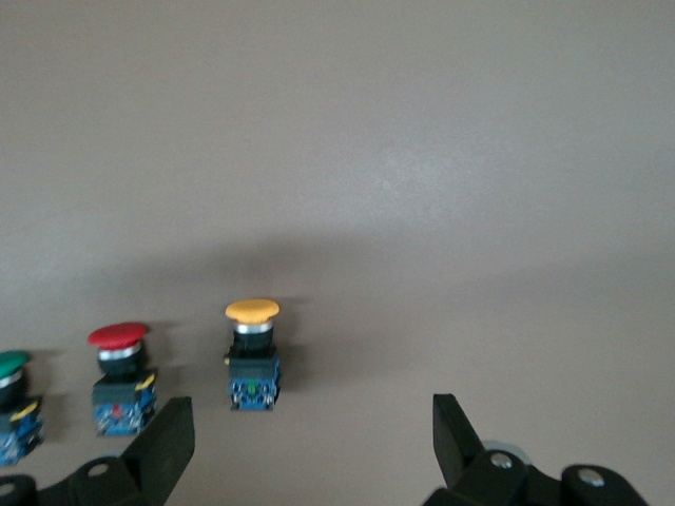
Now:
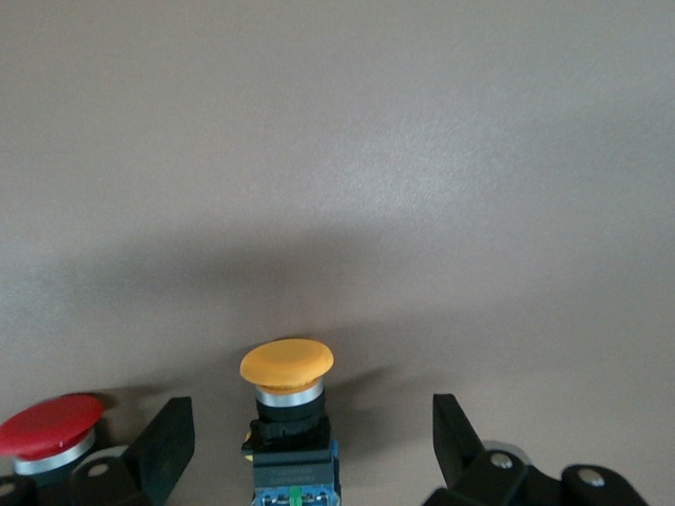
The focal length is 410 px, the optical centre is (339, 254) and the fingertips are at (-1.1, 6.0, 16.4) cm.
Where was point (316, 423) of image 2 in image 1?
[266, 344]
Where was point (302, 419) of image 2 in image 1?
[258, 341]
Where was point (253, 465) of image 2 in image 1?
[229, 366]
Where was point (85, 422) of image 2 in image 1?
[137, 335]
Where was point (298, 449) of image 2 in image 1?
[254, 357]
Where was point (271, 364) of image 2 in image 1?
[243, 309]
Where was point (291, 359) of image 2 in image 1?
[254, 308]
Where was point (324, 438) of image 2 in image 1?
[270, 353]
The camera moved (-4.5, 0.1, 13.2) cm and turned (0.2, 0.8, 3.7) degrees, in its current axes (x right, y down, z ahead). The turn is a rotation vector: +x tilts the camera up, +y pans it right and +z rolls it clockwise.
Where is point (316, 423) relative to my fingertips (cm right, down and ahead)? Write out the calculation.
Match in image 1: (266, 344)
Lens distortion: small
Corrected for the turn = (266, 344) rotated by (-0.2, -0.8, -3.7) degrees = (266, 350)
Parallax in y = 350 − 423 = -73 px
Pixels from centre = 350 − 254 = 96 px
Depth = (focal length × move down − pixels from centre × move ahead) / parallax = (410 × 0.1 − 96 × 13.2) / (-73) = (41 − 1267.2) / (-73) = -1226.2 / (-73) = 16.8 cm
Right of the camera = (x − centre x) × depth / focal length = (316 − 339) × 16.8 / 410 = -0.9 cm
Down from the camera = (y − centre y) × depth / focal length = (423 − 254) × 16.8 / 410 = 6.9 cm
Offset = (right, down, depth) − fingertips = (-0.9, 6.9, 16.8) − (-1.1, 6.0, 16.4) = (0.2, 0.9, 0.4) cm
If I closed now, would that point be between the fingertips? maybe
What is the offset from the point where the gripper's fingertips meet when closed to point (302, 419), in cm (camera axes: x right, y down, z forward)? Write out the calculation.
Match in image 1: (258, 341)
Lens distortion: small
Corrected for the turn = (258, 341) rotated by (-0.2, -0.8, -3.7) degrees = (258, 348)
Parallax in y = 348 − 419 = -71 px
Pixels from centre = 348 − 254 = 94 px
Depth = (focal length × move down − pixels from centre × move ahead) / parallax = (410 × 0.1 − 94 × 13.2) / (-71) = (41 − 1240.8) / (-71) = -1199.8 / (-71) = 16.9 cm
Right of the camera = (x − centre x) × depth / focal length = (302 − 339) × 16.9 / 410 = -1.5 cm
Down from the camera = (y − centre y) × depth / focal length = (419 − 254) × 16.9 / 410 = 6.8 cm
Offset = (right, down, depth) − fingertips = (-1.5, 6.8, 16.9) − (-1.1, 6.0, 16.4) = (-0.4, 0.8, 0.5) cm
If I closed now, would that point be between the fingertips? yes
